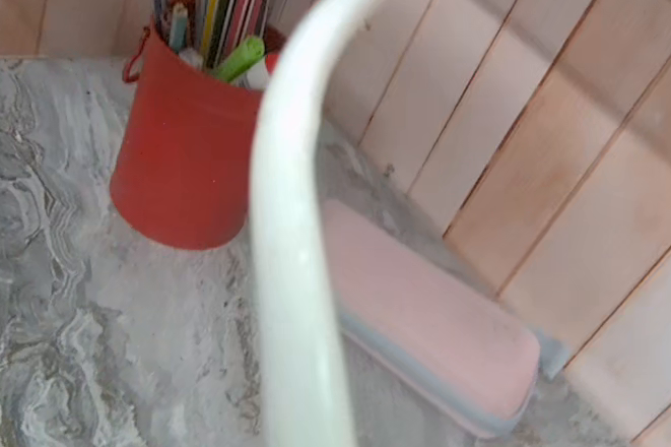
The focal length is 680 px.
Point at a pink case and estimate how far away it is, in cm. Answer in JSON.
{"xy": [438, 334], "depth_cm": 40.1}
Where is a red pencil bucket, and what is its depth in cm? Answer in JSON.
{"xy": [181, 182], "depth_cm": 39.8}
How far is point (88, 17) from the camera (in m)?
0.587
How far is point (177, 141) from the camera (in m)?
0.386
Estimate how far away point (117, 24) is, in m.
0.611
